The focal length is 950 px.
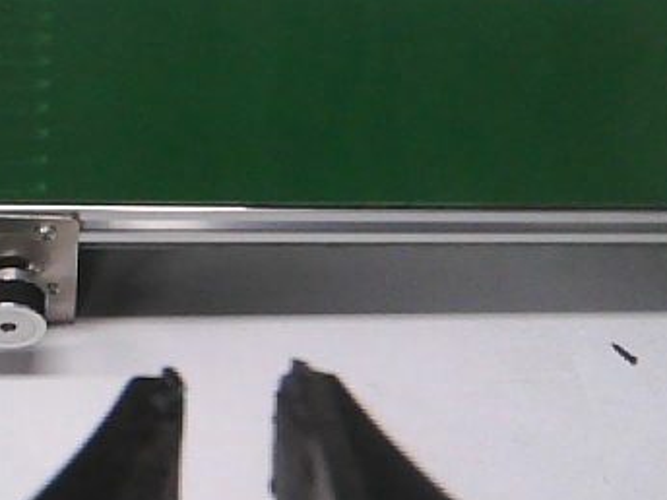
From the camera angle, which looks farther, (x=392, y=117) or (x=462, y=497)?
(x=392, y=117)

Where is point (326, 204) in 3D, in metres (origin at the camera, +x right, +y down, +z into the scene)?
(-0.003, -0.018, 0.367)

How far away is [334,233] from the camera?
1.225ft

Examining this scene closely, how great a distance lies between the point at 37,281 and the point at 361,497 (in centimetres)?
29.8

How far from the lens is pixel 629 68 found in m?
0.46

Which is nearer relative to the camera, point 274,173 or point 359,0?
point 274,173

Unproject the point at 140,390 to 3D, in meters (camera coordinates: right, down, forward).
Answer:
(-0.023, 0.017, 0.112)

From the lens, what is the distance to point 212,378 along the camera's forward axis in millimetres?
388

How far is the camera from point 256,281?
425 mm

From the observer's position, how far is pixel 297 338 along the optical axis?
0.41 m

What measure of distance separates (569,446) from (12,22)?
29.3 centimetres

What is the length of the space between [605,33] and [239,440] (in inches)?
10.32

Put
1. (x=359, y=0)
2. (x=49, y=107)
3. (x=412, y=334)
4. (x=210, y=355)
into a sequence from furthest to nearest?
(x=359, y=0) > (x=412, y=334) > (x=210, y=355) > (x=49, y=107)

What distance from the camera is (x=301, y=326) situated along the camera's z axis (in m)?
0.41

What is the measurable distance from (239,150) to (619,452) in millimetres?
197

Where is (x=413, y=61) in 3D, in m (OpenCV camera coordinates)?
(0.036, -0.085, 0.431)

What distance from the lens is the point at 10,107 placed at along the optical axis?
0.36 meters

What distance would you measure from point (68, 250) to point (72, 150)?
0.04 m

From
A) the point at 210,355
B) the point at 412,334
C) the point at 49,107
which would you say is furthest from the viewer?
the point at 412,334

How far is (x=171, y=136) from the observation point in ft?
1.22

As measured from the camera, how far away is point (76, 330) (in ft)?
1.27

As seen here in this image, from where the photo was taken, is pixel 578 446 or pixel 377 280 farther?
pixel 377 280

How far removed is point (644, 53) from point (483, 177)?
5.06 inches
